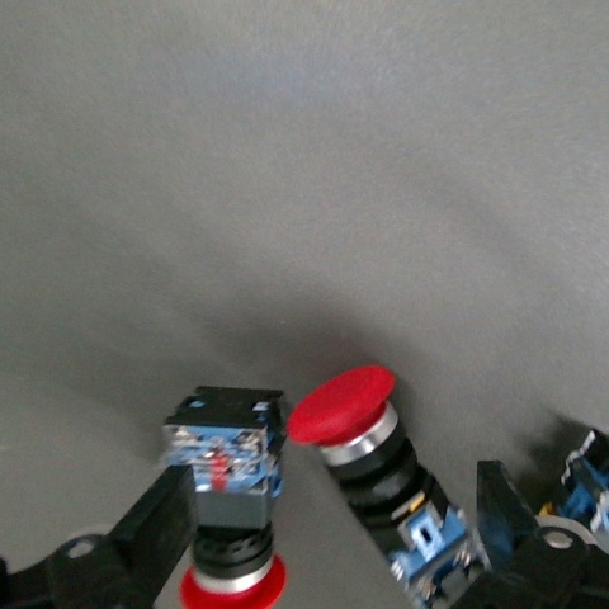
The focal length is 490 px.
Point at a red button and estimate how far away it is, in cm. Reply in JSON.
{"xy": [347, 405], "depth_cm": 14.9}
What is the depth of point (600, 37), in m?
0.14
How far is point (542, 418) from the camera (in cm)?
17.8
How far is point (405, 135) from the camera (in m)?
0.15
